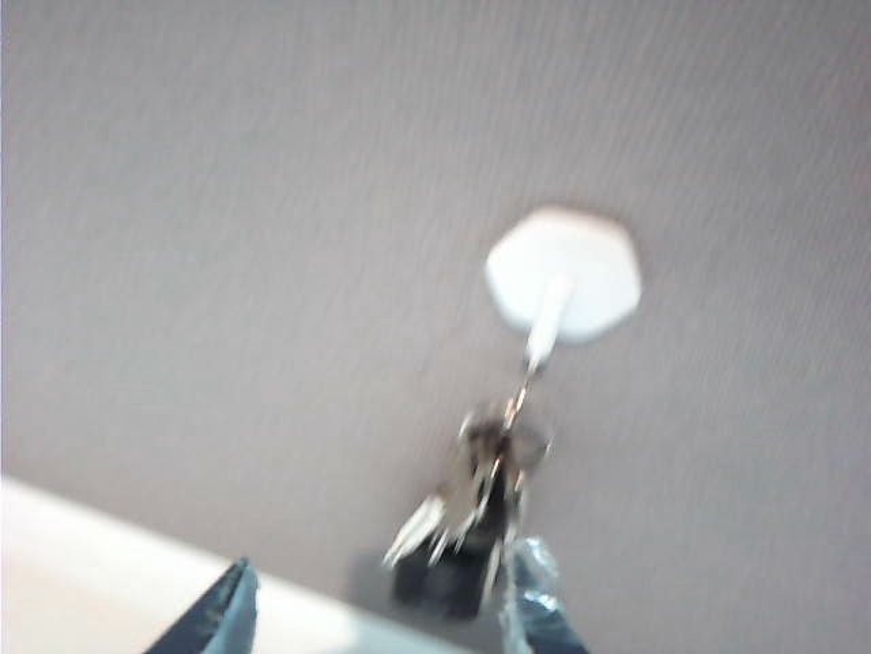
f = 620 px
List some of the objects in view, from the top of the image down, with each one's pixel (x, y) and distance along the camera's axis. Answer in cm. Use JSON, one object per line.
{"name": "bunch of keys", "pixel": [561, 274], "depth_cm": 12.8}
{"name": "white hexagonal wall hook", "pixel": [562, 274], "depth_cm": 12.7}

